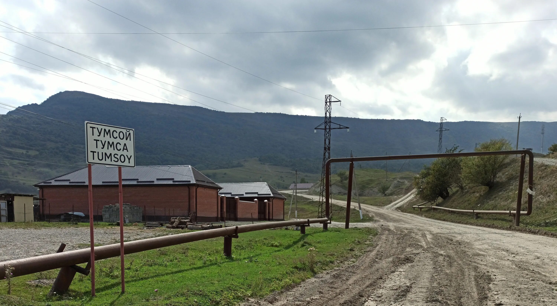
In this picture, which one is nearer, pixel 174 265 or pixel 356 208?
pixel 174 265

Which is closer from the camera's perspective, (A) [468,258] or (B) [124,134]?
(B) [124,134]

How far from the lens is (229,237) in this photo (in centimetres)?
1252

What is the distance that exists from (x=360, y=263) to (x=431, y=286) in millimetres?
3696

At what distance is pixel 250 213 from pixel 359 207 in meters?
18.6

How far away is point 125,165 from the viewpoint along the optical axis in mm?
7477

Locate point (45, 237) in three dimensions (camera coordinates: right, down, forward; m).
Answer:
(-12.08, 4.37, 20.45)

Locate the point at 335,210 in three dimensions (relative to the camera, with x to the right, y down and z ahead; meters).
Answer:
(10.00, 9.98, 68.56)

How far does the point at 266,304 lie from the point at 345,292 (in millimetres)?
1900

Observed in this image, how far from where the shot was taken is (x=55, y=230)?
27.1 metres

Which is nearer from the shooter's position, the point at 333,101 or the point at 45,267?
the point at 45,267

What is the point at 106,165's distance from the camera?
7469mm

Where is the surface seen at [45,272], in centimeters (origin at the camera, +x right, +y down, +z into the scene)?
(-530, 272, 895)

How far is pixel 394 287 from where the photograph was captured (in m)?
8.75

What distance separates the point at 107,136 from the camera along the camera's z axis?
732 cm

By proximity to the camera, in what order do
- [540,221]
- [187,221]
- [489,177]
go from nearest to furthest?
[540,221] → [187,221] → [489,177]

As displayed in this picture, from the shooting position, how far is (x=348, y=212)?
26.8m

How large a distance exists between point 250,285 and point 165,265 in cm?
305

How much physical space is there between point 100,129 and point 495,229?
2512 centimetres

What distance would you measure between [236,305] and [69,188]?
161ft

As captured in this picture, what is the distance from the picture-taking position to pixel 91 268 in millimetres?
7258

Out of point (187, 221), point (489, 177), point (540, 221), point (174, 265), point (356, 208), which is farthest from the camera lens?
point (356, 208)

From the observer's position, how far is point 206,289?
25.9 ft
